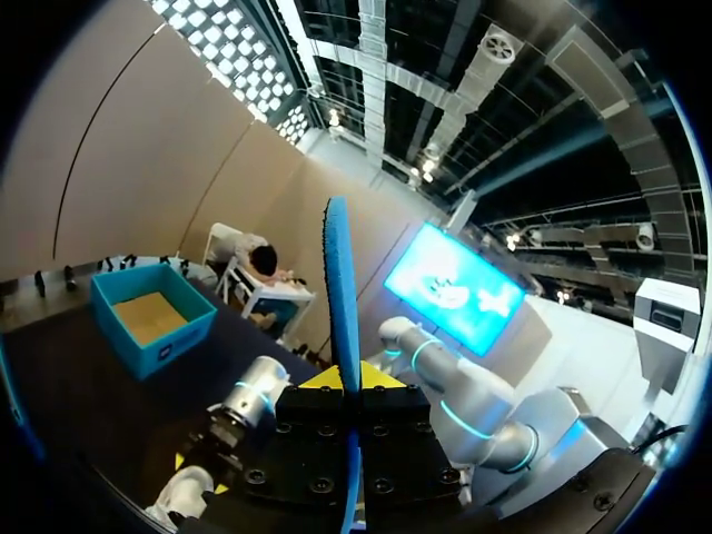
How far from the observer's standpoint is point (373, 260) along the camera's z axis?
2299 millimetres

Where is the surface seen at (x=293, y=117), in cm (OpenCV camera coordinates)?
(-199.1, -505.5, 627.1)

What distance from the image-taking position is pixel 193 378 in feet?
1.751

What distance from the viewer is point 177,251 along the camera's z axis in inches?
81.06

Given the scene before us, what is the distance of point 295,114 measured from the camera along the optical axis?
6.245m

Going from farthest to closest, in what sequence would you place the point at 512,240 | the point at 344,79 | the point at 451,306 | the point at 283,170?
the point at 512,240 > the point at 344,79 > the point at 283,170 > the point at 451,306

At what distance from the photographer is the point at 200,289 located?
0.953 metres

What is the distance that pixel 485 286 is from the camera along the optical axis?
1636 millimetres

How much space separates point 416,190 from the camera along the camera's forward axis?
7.772 metres

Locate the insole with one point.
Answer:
[339,288]

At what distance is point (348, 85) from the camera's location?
15.136ft

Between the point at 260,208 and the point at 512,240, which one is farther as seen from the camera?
the point at 512,240

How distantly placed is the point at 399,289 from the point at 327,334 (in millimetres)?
929

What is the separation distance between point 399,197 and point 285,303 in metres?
6.913

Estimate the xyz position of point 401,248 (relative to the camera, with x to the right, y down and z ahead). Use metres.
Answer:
(0.451, -0.231, 2.235)

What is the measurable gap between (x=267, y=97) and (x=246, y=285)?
6.257 meters

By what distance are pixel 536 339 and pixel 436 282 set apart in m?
1.582

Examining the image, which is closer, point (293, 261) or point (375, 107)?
point (293, 261)
